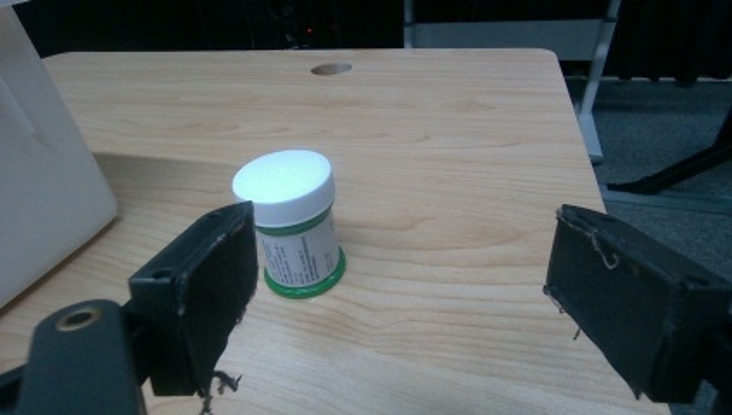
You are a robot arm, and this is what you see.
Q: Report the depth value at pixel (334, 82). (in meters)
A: 0.406 meters.
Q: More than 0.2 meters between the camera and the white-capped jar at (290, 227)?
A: No.
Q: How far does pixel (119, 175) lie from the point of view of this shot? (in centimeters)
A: 27.7 centimeters.
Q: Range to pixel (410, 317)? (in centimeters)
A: 15.7 centimeters.
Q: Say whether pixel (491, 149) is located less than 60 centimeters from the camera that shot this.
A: Yes.
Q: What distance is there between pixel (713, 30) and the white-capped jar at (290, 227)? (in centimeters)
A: 218.8 centimeters.
